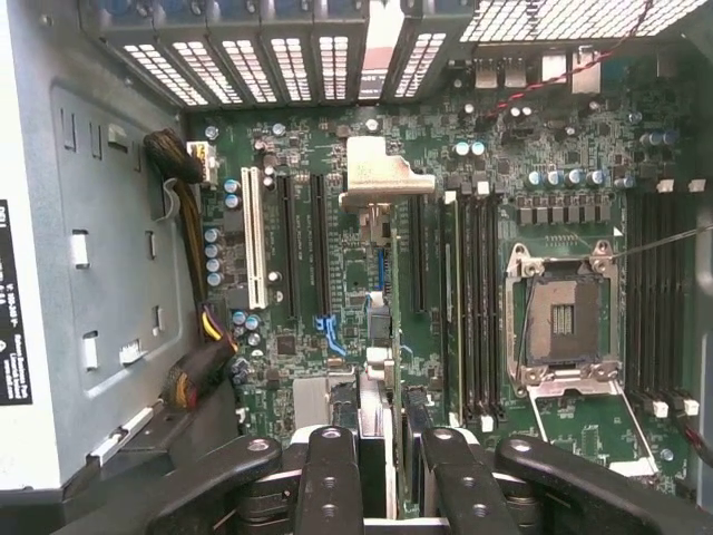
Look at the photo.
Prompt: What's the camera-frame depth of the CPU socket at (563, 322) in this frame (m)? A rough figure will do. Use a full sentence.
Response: In this image, the depth of the CPU socket at (563, 322) is roughly 0.29 m.

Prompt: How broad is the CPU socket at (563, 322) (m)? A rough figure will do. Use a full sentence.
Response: A gripper closing on the CPU socket at (563, 322) needs an opening of about 0.08 m.

